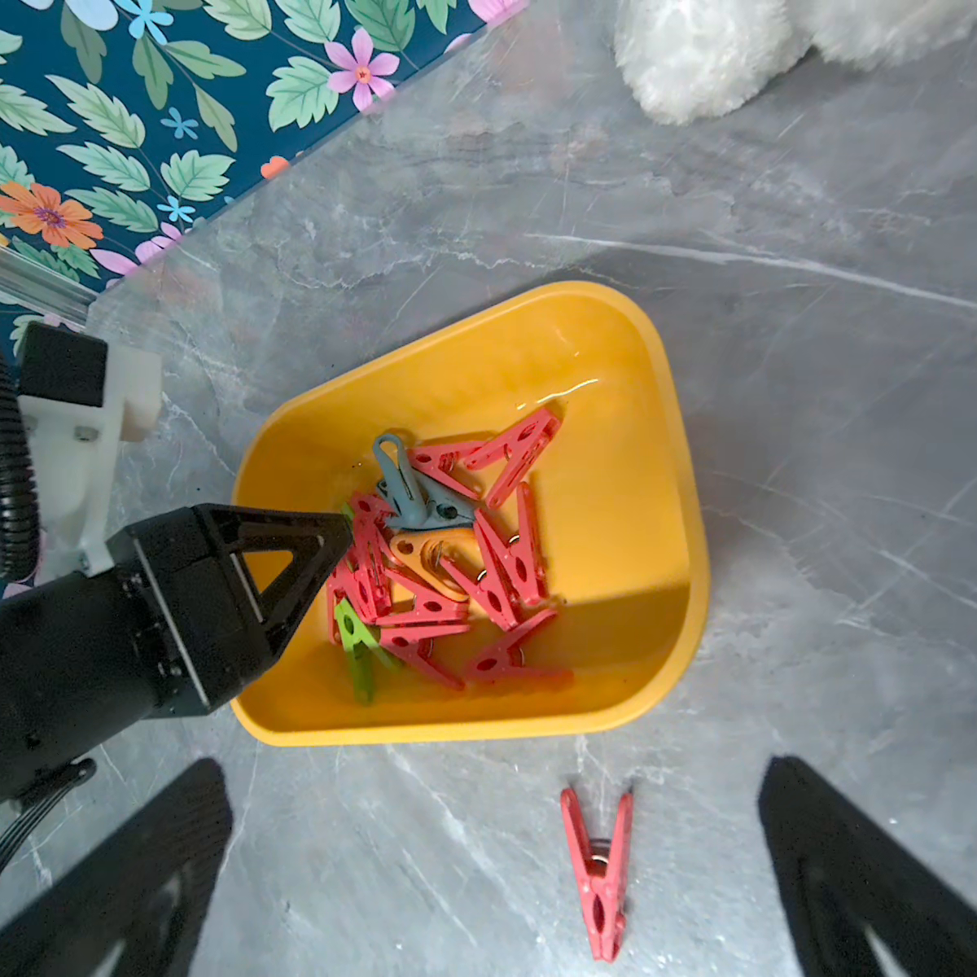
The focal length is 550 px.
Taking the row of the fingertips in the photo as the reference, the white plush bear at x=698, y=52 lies above it.
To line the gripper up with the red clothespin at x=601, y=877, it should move 0.05 meters to the right and 0.14 meters down.
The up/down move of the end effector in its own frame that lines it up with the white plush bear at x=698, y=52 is 0.13 meters up.
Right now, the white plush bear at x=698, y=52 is 0.27 meters from the gripper tips.
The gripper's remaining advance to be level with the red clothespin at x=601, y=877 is 0.07 meters.
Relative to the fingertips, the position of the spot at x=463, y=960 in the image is lower.
